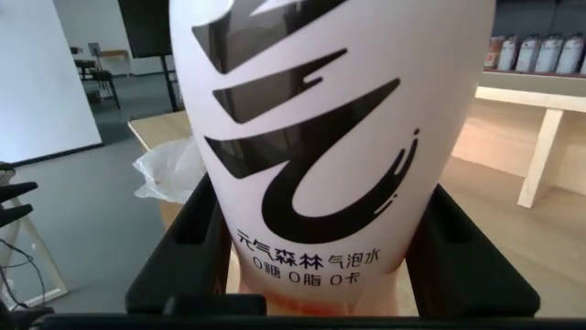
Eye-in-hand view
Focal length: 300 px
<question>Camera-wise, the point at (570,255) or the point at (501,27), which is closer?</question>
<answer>point at (570,255)</answer>
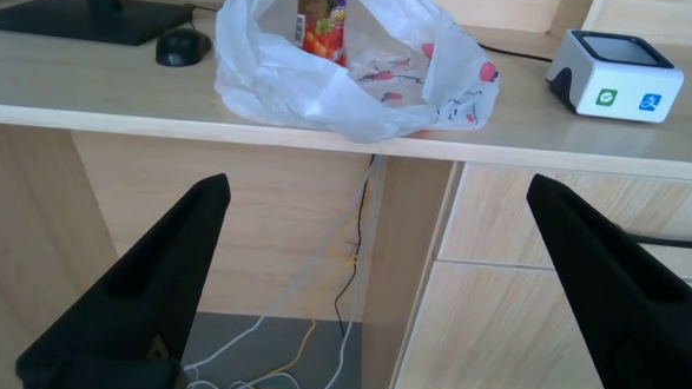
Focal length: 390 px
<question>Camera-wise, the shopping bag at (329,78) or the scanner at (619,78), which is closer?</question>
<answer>shopping bag</answer>
